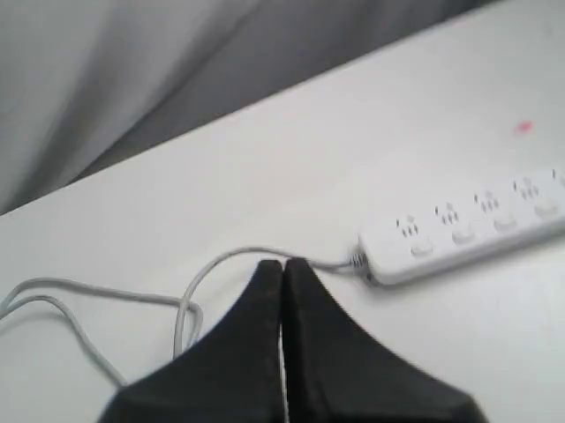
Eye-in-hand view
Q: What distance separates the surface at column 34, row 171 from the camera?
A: 857 millimeters or so.
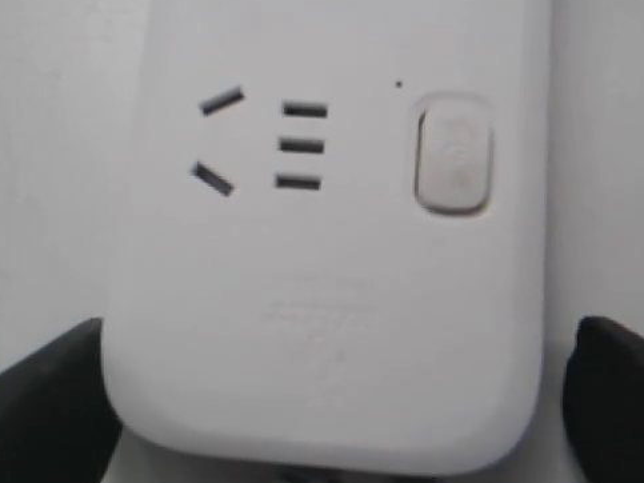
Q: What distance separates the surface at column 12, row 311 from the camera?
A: 140 millimeters or so.
